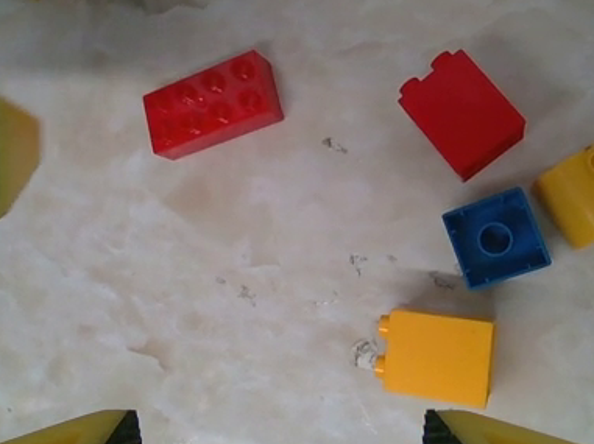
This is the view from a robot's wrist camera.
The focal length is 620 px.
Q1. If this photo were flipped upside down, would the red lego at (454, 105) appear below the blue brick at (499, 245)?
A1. yes

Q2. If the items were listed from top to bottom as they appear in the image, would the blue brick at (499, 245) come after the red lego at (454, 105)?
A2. yes

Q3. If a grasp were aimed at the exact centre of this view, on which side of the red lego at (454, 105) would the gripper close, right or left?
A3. left

